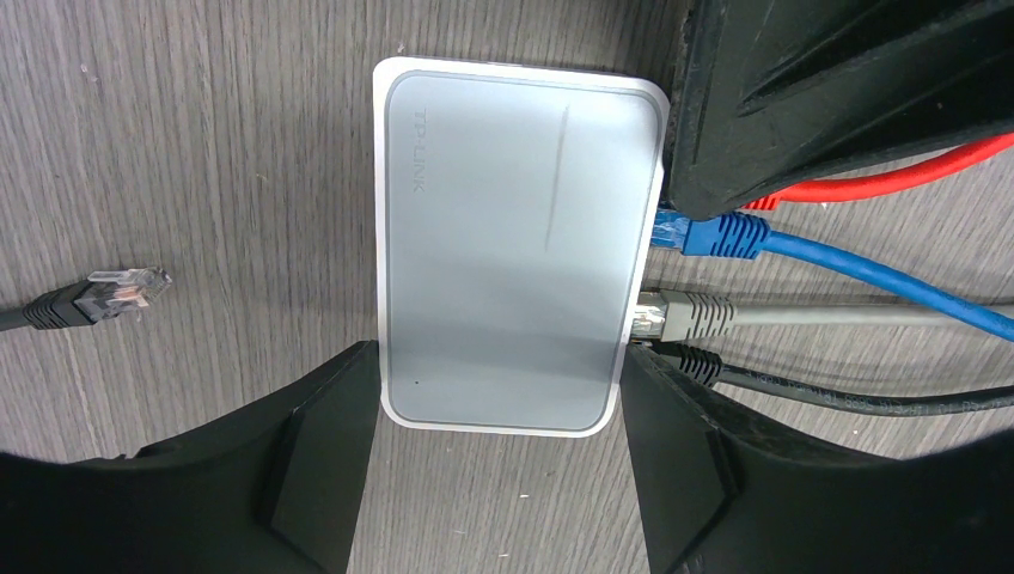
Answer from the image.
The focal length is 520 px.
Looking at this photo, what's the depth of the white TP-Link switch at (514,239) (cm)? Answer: 13.0
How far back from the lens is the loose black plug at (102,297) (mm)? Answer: 140
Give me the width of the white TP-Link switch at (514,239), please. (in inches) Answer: 2.7
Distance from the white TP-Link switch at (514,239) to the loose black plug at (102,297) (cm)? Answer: 11.4
